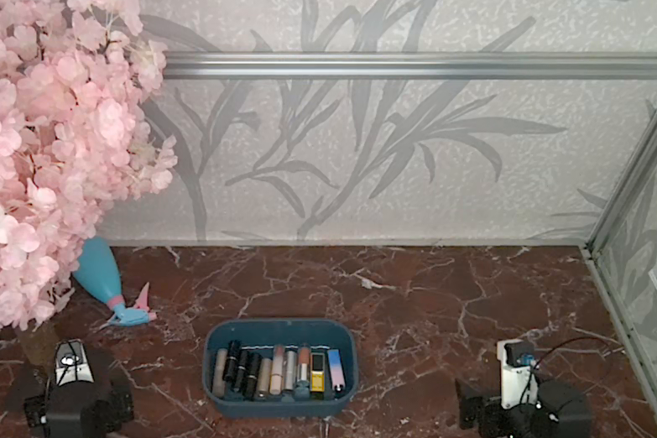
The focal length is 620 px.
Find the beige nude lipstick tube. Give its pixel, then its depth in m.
(218, 388), 1.006 m
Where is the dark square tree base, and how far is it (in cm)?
(33, 394), 85.4 cm
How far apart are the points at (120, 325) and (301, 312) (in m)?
0.33
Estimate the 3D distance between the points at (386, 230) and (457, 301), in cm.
21.5
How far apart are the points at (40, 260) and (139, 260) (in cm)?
55.7
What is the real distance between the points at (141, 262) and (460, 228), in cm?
64.4
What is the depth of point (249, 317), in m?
1.11
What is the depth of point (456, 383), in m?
0.93
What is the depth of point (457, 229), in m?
1.26
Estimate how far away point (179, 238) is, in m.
1.27
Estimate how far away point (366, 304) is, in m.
1.15
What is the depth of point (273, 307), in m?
1.14
